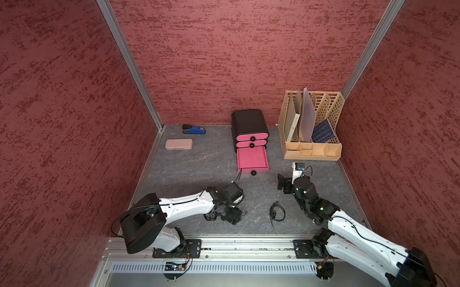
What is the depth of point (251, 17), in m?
0.75
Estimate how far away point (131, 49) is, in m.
0.87
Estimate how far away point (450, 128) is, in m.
0.55
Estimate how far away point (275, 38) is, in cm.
82.3
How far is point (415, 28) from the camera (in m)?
0.66
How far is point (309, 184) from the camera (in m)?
0.60
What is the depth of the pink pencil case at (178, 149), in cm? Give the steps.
Real size: about 14.8 cm
Edges: (166, 149), (189, 149)
Size in the image = 189 - 166 = 23 px
Focal length: about 170 px
Depth = focal length * real size / size in the image = 170 * 14.8 / 23 = 109.4 cm
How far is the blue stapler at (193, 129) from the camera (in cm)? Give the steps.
Real size: about 15.3 cm
Edges: (182, 129), (204, 129)
Size in the image = 204 - 182 = 22 px
Depth = focal length * real size / size in the image = 170 * 15.3 / 22 = 118.2 cm
